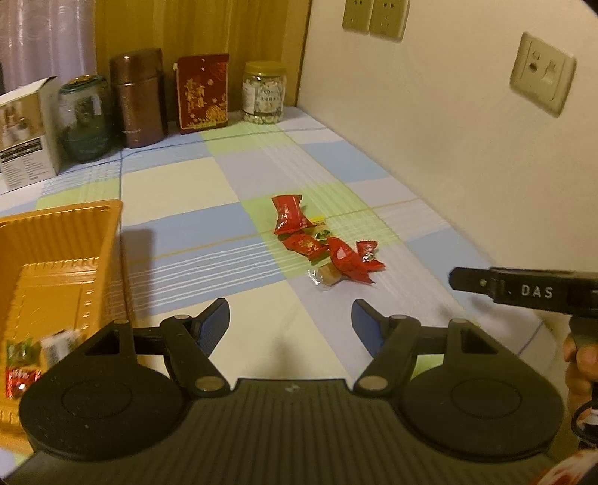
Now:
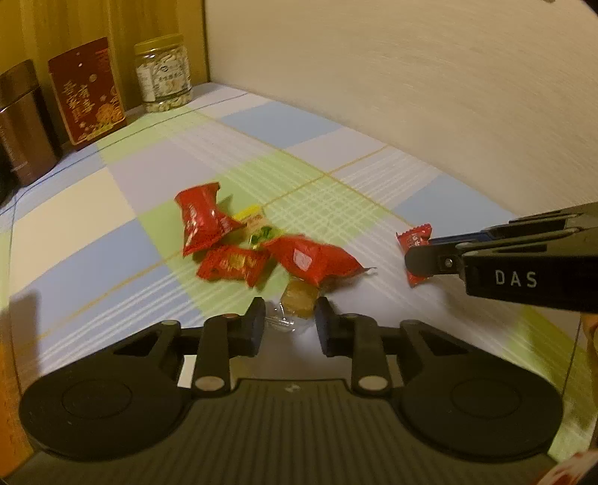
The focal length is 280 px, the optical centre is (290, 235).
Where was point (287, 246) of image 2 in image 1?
[337, 244]
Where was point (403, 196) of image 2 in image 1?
[416, 235]
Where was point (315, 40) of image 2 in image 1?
[386, 105]
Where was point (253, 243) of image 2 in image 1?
[317, 237]
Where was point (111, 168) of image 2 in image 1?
[217, 159]
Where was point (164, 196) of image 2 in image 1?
[260, 192]
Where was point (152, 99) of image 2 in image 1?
[251, 112]
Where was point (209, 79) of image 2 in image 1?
[296, 105]
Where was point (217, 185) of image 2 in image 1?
[300, 196]
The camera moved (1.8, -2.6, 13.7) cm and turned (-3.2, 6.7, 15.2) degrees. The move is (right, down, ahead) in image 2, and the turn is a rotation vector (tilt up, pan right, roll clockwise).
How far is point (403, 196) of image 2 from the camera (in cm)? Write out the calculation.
Match in image 1: (416, 235)
Lens distortion: too large to triangulate
Estimated depth ≈ 25.4 cm
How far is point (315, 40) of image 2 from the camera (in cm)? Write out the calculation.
Match in image 1: (386, 105)
Lens distortion: too large to triangulate
Estimated depth ≈ 32.1 cm
